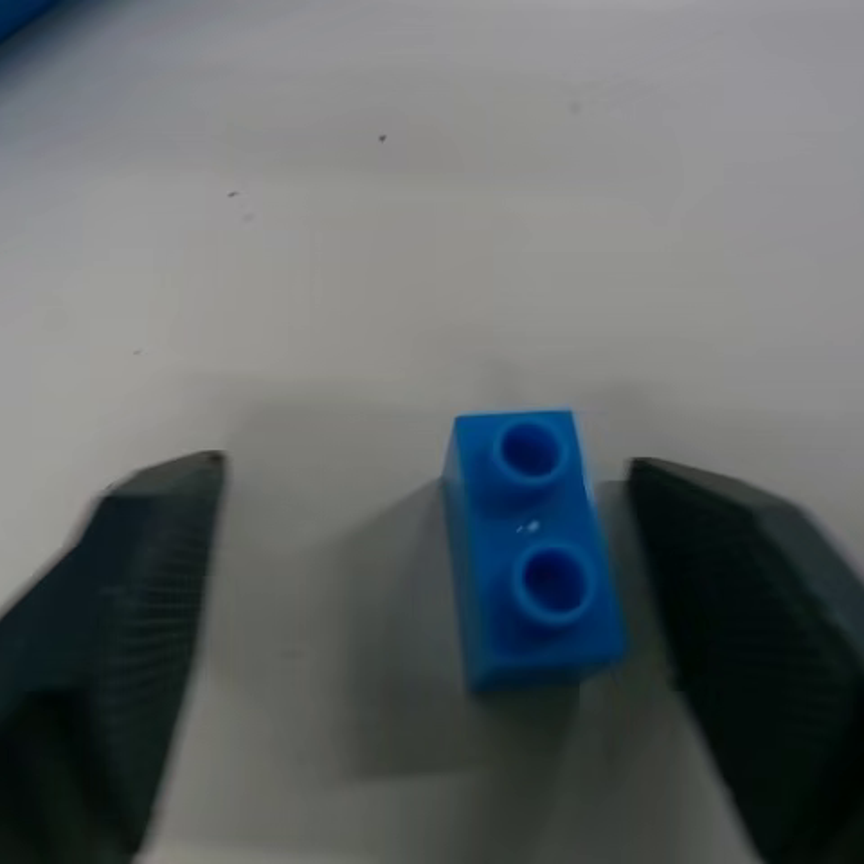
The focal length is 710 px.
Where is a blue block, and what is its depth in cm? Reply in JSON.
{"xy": [540, 612], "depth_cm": 8.1}
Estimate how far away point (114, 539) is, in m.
0.072
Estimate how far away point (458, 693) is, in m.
0.096
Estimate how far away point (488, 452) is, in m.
0.092
